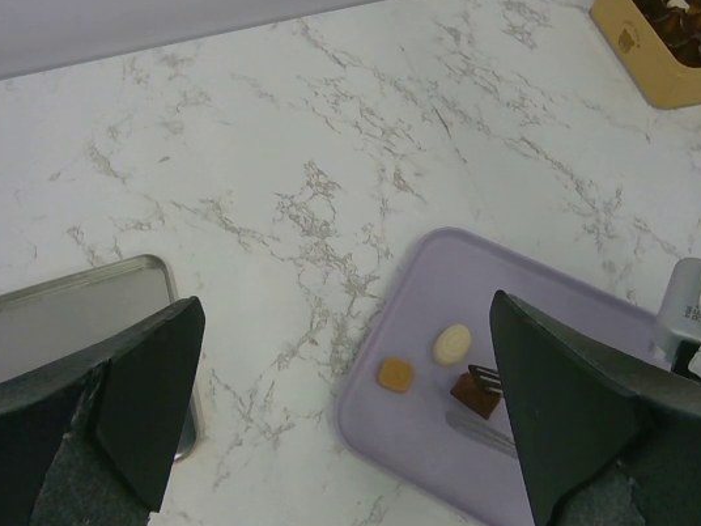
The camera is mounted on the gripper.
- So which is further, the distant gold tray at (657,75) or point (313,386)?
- The distant gold tray at (657,75)
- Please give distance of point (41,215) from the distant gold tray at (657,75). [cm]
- Approximately 65.5 cm
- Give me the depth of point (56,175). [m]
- Approximately 0.515 m
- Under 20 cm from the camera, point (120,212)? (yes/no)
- No
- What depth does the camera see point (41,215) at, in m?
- Approximately 0.494 m
